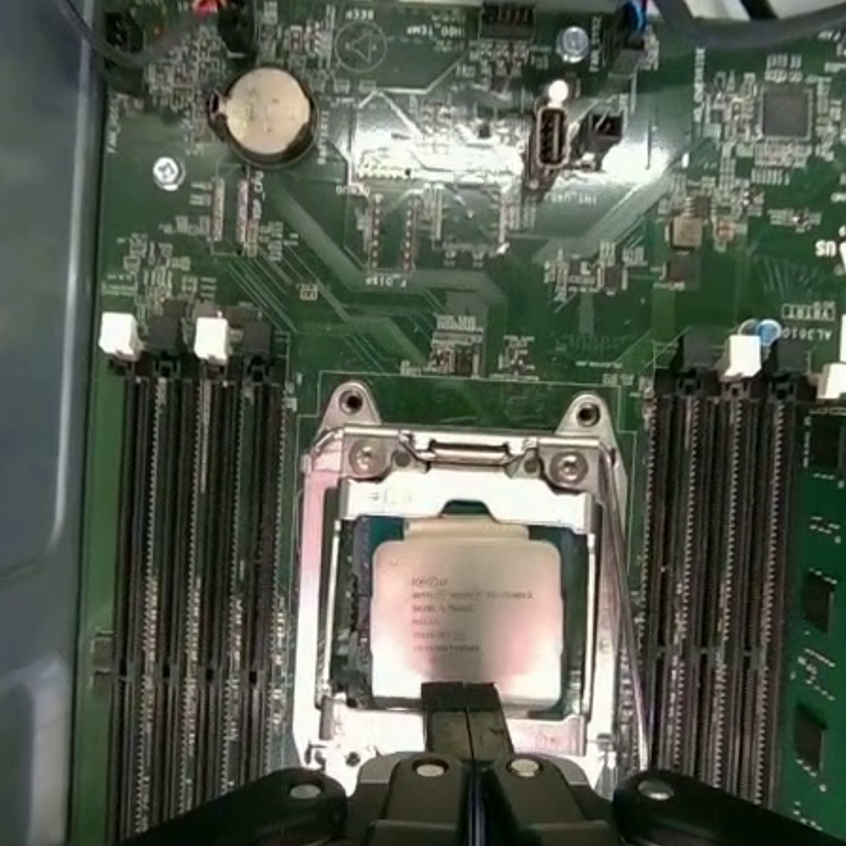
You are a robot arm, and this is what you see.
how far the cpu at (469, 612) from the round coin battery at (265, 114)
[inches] about 4.9 in
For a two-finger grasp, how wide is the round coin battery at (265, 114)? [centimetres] about 2.3 cm
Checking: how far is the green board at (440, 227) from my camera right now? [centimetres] about 17.8 cm
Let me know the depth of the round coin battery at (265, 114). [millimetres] about 172 mm
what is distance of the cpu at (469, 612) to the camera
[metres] about 0.170 m
